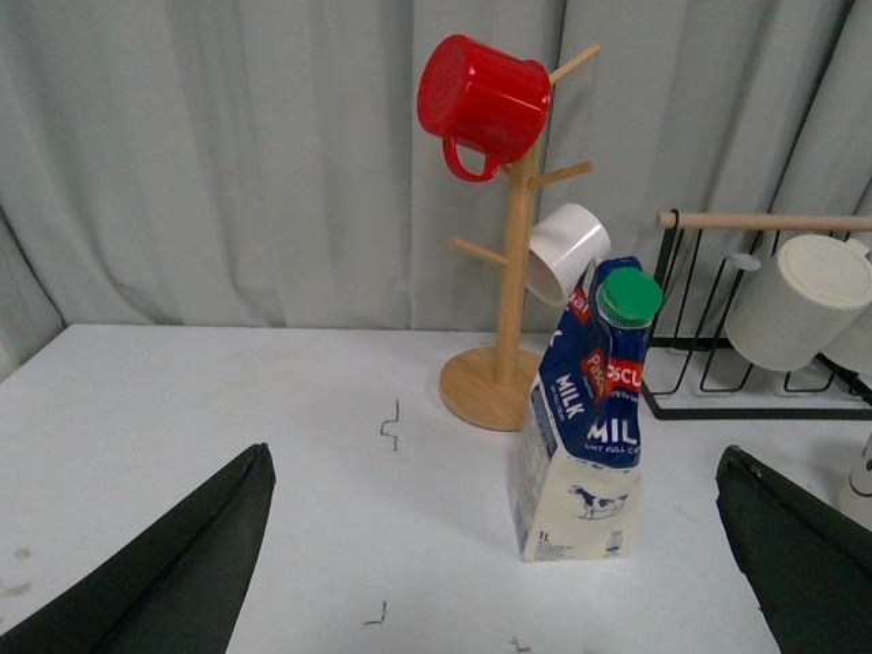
the small white mug at x=810, y=292 side relative to gripper (left/right)	right
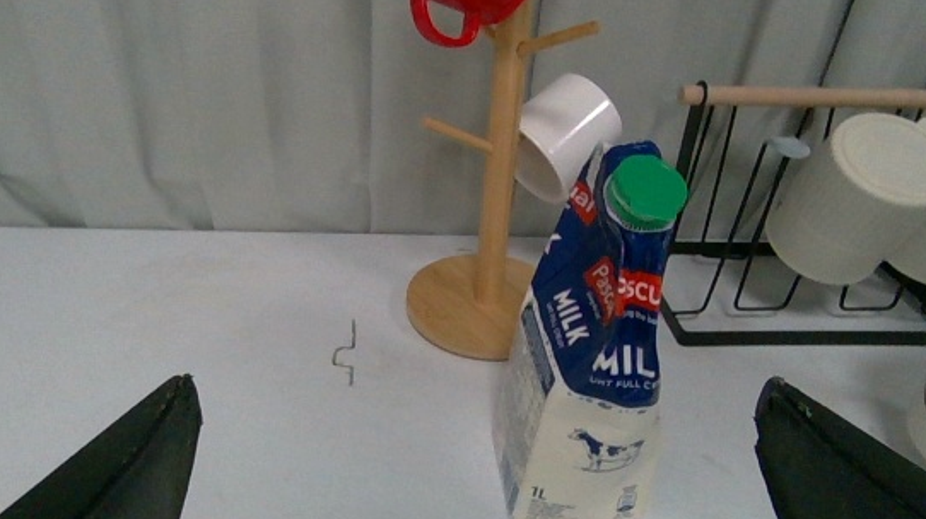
the small white mug at x=872, y=185 side relative to gripper (left/right)	right
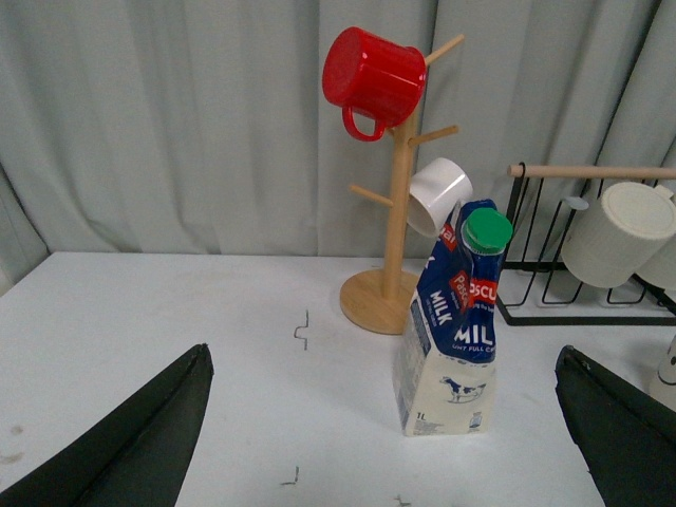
the small white mug at x=668, y=372 side relative to gripper (left/right)	right
